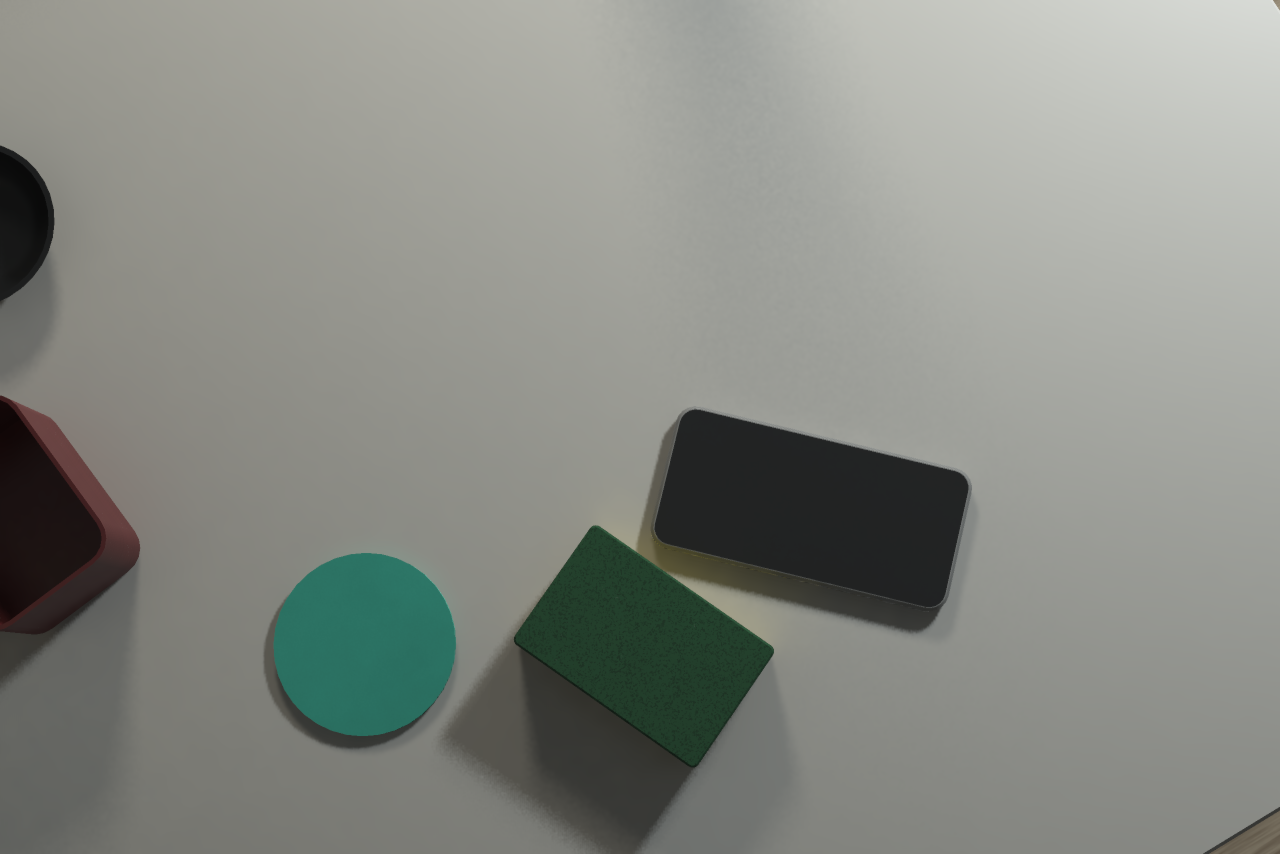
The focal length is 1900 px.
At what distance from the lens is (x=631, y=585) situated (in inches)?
35.91

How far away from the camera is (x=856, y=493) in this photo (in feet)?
3.085

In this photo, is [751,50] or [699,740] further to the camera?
[751,50]

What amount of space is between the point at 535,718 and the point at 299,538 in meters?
0.148

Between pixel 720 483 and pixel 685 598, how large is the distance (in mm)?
65

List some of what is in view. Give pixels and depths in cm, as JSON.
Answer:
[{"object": "coaster", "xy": [364, 644], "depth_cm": 93.7}]

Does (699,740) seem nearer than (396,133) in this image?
Yes

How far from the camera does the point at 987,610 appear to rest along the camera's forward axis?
3.082 feet

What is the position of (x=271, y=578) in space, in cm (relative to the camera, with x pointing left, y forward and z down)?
(18.3, 94.6, 7.5)

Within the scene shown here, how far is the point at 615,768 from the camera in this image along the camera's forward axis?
3.055 feet

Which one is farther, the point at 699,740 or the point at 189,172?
the point at 189,172

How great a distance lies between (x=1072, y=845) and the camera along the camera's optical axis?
92.3 cm

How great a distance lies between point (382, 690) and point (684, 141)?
0.316 metres

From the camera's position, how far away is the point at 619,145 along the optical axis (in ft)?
3.199

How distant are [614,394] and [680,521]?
0.073 meters

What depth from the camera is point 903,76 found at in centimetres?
97.8

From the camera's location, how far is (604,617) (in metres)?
0.910

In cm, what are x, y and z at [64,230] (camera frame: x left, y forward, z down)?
(29.4, 97.3, -10.0)
